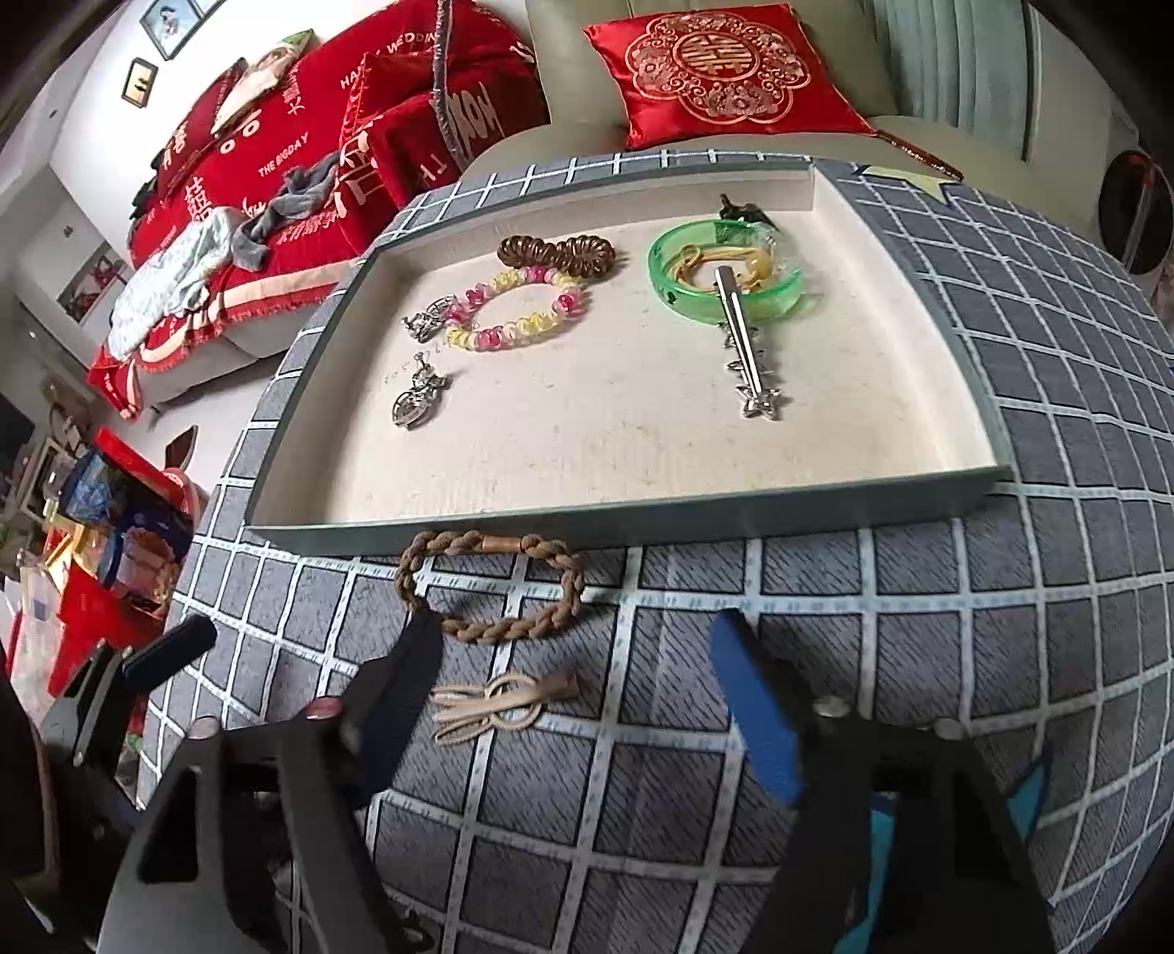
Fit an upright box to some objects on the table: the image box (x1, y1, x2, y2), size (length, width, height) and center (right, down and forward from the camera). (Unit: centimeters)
- brown braided hair tie: [394, 531, 586, 644], [5.8, 2.8, 3.1], [-2.9, 3.6, 13.5] cm

